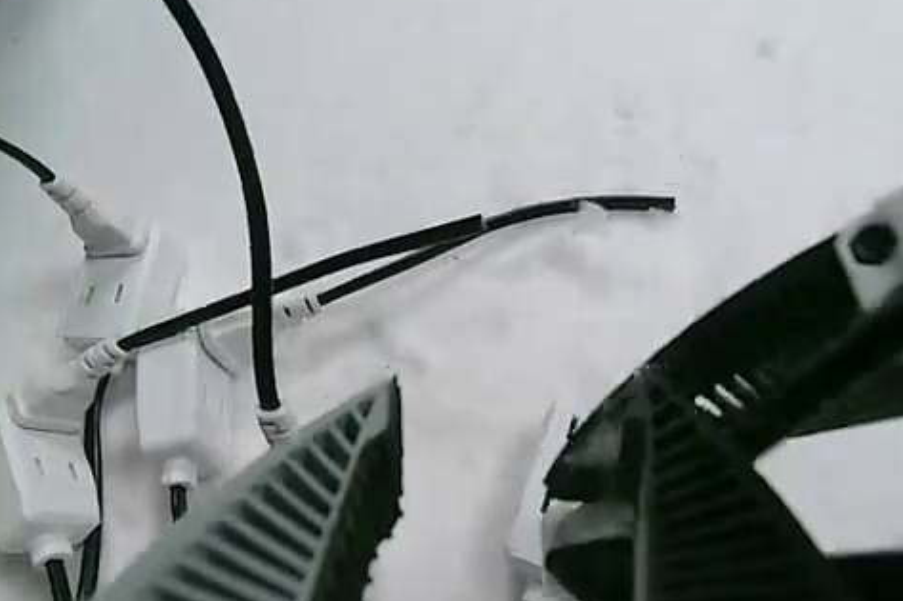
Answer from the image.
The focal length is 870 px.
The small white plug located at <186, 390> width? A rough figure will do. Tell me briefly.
I'd put it at 29 millimeters.
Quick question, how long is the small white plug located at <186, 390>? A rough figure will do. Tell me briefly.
Around 44 millimeters, longest side.
